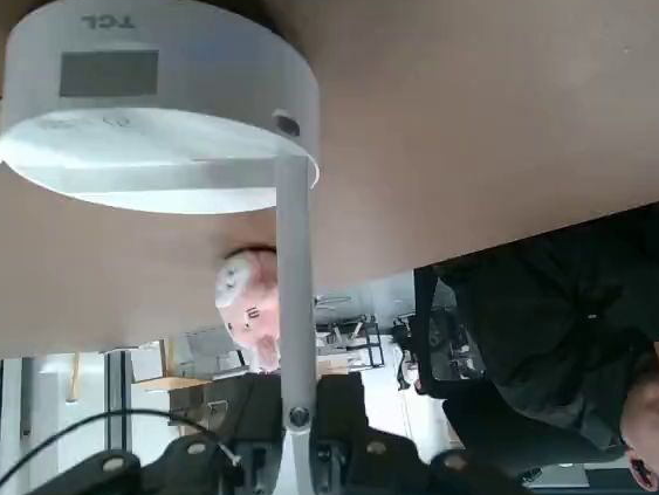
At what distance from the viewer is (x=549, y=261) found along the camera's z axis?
65.3 cm

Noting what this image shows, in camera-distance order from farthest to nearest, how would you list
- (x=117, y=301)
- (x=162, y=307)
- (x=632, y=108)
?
(x=162, y=307) > (x=117, y=301) > (x=632, y=108)

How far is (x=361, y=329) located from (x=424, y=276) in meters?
4.66

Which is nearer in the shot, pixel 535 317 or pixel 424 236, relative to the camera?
pixel 424 236

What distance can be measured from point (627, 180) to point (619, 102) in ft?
0.55

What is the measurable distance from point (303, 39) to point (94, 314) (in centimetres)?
53.6

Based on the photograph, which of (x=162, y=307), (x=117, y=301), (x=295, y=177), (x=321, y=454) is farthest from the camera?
(x=162, y=307)

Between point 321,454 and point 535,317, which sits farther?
point 535,317

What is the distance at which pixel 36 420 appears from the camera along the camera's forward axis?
3.36 metres

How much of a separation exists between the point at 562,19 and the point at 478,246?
38.0 cm

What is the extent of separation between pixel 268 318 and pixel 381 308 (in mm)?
4972

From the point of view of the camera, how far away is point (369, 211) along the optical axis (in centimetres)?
38.3

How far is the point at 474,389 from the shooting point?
1.01 m

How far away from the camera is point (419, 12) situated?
7.04 inches

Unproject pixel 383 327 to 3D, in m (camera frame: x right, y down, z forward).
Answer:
(0.710, 1.051, 5.955)

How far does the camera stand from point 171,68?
0.406 feet

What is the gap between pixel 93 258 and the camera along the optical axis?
15.34 inches

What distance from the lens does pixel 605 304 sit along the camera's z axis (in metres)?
0.63

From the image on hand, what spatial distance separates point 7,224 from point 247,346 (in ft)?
0.71

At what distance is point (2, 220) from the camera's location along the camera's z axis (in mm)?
296

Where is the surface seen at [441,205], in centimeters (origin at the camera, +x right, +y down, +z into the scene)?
(9.8, -3.7, 39.6)

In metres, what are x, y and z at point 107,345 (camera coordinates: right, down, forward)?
(-0.422, 0.187, 0.854)

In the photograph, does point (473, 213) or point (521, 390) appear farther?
point (521, 390)
